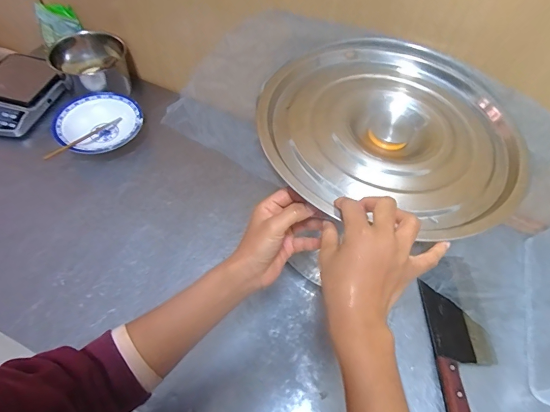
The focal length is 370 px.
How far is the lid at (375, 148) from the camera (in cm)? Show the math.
Endpoints: (258, 140), (523, 140)
Physical size ≈ 32.3 cm
Size in pixels = 523 - 258 = 265 px
Depth = focal length × physical size / size in pixels = 370 × 32.3 / 265 = 45.1 cm
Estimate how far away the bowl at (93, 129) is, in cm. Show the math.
Endpoints: (51, 127), (143, 118)
Physical size ≈ 19.8 cm
Size in pixels = √((143 - 51)² + (127 - 118)²) = 92 px
Depth = focal length × physical size / size in pixels = 370 × 19.8 / 92 = 79.6 cm
